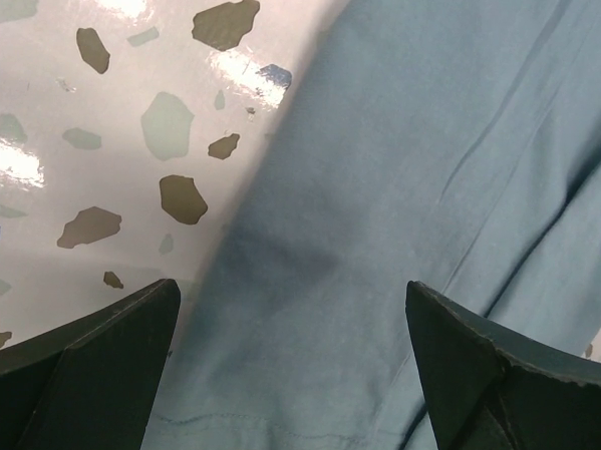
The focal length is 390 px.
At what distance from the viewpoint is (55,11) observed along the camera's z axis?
12.3cm

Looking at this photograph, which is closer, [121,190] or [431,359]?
[431,359]

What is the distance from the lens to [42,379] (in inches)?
2.91

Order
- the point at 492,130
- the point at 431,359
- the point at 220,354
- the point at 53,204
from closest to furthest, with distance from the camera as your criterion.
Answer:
the point at 431,359
the point at 53,204
the point at 220,354
the point at 492,130

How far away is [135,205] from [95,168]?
0.72 inches

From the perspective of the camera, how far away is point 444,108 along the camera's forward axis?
0.589ft

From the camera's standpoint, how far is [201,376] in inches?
6.61

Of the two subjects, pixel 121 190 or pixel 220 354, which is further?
pixel 220 354

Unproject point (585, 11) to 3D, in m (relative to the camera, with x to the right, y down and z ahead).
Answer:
(0.144, -0.108, 0.191)

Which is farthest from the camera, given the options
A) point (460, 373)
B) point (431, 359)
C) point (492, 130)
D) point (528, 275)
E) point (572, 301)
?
point (572, 301)

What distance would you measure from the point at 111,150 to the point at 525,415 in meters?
0.141

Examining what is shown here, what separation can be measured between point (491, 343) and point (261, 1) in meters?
0.134

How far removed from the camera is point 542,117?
19.7 centimetres

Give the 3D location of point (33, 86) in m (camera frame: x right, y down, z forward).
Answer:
(-0.085, -0.044, 0.127)

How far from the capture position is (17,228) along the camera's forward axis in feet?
0.445

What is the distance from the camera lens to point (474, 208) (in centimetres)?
20.2

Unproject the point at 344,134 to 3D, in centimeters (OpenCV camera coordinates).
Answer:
(1.9, -3.9, 16.7)

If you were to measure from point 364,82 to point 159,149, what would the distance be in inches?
3.44

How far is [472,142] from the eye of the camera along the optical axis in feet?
0.623

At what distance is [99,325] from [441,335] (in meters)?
0.091

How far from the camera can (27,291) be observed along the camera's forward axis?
0.142m

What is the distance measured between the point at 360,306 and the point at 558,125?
5.62 inches

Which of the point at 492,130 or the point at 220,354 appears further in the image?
the point at 492,130
